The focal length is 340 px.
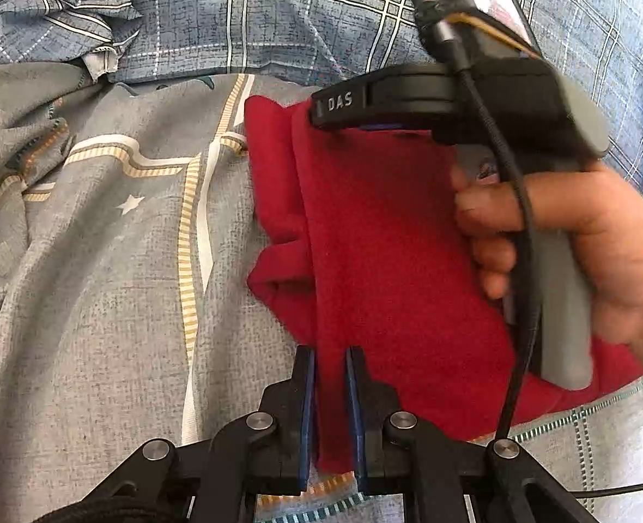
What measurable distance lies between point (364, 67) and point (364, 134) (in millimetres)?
162

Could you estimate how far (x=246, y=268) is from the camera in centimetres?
14.9

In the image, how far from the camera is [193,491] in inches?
2.38

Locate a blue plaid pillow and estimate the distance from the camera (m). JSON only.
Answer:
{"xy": [277, 2], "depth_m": 0.230}

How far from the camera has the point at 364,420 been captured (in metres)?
0.077

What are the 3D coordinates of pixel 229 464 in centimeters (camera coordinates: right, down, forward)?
(-2.0, 4.3, 6.0)

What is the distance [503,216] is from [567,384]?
0.081m

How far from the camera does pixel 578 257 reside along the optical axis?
4.07 inches

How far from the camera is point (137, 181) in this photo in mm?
165

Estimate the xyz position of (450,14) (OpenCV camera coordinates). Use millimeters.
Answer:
(47, -93, 94)

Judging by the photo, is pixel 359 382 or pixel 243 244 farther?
pixel 243 244

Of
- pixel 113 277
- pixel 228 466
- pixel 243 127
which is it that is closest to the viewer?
pixel 228 466

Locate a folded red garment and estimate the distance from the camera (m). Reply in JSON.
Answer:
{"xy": [385, 259], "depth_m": 0.140}

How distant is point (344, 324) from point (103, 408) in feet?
0.329

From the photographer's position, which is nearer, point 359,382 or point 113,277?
point 359,382

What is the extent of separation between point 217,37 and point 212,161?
6.89 inches

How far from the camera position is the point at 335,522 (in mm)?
96

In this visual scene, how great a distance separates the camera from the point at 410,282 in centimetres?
13.8

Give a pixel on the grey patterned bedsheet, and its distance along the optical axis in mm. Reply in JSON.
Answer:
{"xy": [86, 274], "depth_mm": 126}

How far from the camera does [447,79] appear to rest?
0.323 feet
